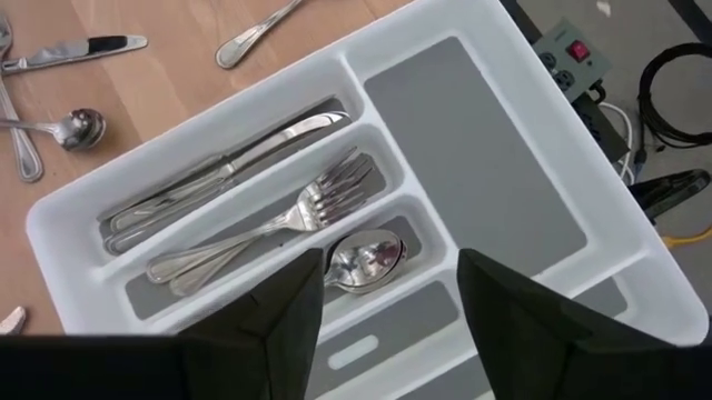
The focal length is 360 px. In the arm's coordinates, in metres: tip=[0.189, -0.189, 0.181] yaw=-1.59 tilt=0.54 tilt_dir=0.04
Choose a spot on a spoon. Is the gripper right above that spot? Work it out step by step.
Spoon: pixel (365, 258)
Where the gripper would land: (380, 266)
Offset right in the picture ≈ -0.011 m
Offset up in the picture ≈ 0.006 m
Picture right, in the arm's axes = (cos(yaw), sin(yaw)) = (cos(-1.59), sin(-1.59)) = (-0.019, -1.000)
Picture up, in the arm's axes = (-sin(yaw), cos(yaw)) = (1.000, -0.019)
Move = offset right × picture right + offset up × picture up = -0.011 × (-0.019, -1.000) + 0.006 × (1.000, -0.019) = (0.006, 0.011) m
New position = tip + move = (0.189, -0.189) + (0.006, 0.011) = (0.195, -0.178) m
Length of the move = √(0.006² + 0.011²) = 0.013 m
Lined up (within 0.02 m)? 0.013 < 0.02, so yes
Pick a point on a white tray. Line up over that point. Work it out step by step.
White tray: pixel (467, 145)
Where the gripper would land: (380, 266)
Offset right in the picture ≈ 0.074 m
Offset up in the picture ≈ 0.100 m
Picture right, in the arm's axes = (cos(yaw), sin(yaw)) = (cos(-1.59), sin(-1.59)) = (-0.019, -1.000)
Picture up, in the arm's axes = (-sin(yaw), cos(yaw)) = (1.000, -0.019)
Move = offset right × picture right + offset up × picture up = 0.074 × (-0.019, -1.000) + 0.100 × (1.000, -0.019) = (0.099, -0.076) m
New position = tip + move = (0.189, -0.189) + (0.099, -0.076) = (0.288, -0.265) m
Length of the move = √(0.099² + (-0.076)²) = 0.125 m
Lined up already (within 0.02 m)? 0.125 ≥ 0.02, so no
